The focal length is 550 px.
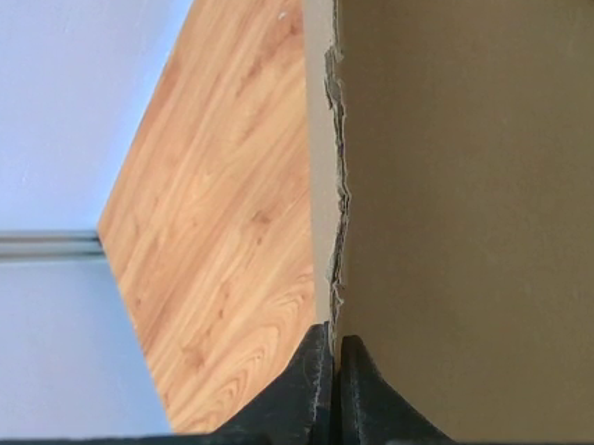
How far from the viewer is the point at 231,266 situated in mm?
526

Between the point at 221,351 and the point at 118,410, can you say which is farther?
the point at 118,410

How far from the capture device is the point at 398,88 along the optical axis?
0.624ft

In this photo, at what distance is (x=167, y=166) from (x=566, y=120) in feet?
1.519

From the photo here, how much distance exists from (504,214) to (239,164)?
33.4 cm

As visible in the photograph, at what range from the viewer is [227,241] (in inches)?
20.94

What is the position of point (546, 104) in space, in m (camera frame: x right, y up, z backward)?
(0.107, 0.051, -0.231)

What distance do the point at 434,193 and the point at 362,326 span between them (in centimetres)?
5.7

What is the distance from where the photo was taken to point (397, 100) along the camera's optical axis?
0.190 metres

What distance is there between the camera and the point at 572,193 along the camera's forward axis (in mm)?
238

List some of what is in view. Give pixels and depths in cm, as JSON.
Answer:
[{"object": "paper box", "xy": [486, 212], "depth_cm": 20.9}]

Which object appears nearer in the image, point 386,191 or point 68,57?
point 386,191

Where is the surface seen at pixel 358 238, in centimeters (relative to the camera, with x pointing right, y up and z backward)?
(2.0, -0.5, -17.8)

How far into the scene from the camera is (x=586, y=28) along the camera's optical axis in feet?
0.821

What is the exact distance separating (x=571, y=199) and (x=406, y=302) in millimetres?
106

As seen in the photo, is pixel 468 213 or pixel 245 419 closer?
pixel 245 419

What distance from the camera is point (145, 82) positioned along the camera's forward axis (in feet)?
2.124

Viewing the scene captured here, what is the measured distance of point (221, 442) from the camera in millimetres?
34
